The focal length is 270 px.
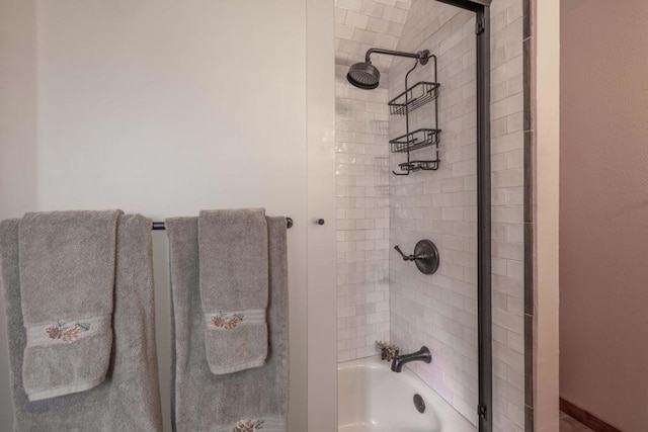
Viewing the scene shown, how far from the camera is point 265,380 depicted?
757 mm

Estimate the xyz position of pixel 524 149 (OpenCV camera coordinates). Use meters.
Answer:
(0.72, -0.24, 0.98)

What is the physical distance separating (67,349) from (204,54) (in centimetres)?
82

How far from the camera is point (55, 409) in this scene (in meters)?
0.62

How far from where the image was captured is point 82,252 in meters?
0.63

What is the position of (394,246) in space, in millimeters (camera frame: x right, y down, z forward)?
(478, 206, 1866)

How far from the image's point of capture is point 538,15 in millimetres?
941

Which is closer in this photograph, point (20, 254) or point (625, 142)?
point (20, 254)

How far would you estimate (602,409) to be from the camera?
5.21ft

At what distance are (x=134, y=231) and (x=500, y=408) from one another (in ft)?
4.67

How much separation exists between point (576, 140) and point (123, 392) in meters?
2.47

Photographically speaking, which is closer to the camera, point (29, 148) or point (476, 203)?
point (29, 148)

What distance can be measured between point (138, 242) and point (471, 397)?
148cm

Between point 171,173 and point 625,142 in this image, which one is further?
point 625,142

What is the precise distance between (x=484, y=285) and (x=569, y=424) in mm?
1434

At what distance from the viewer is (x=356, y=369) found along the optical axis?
1.78 m

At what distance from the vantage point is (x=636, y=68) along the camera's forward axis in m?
1.43

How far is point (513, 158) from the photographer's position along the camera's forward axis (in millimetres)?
1023

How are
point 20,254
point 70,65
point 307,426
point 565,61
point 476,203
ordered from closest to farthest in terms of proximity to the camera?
1. point 20,254
2. point 70,65
3. point 307,426
4. point 476,203
5. point 565,61

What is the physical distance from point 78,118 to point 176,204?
1.06 feet

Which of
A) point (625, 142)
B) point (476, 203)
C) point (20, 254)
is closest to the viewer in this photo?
point (20, 254)

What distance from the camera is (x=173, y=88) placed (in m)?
0.79

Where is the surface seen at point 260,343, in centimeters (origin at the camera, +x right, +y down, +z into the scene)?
(-16, 33, 72)
